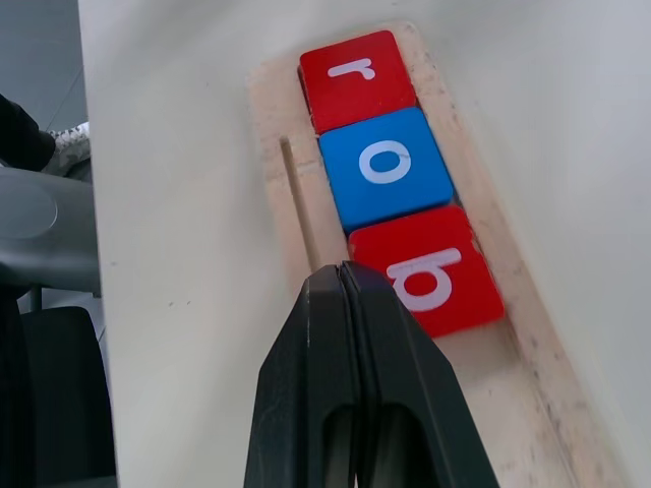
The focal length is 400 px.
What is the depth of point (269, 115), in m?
0.14
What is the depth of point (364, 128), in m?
0.13
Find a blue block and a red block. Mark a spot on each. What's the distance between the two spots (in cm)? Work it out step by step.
Blue block: at (388, 173), depth ≈ 12.0 cm
Red block: at (425, 253), depth ≈ 10.9 cm
Offset in the image plane ≈ 2.5 cm
Depth offset = 12.0 - 10.9 = 1.1 cm
Distance = √(offset in the image plane² + depth offset²) = √(2.5² + 1.1²) = 2.7 cm
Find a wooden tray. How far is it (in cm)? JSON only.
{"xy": [541, 434], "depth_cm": 9.7}
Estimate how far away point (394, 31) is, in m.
0.14
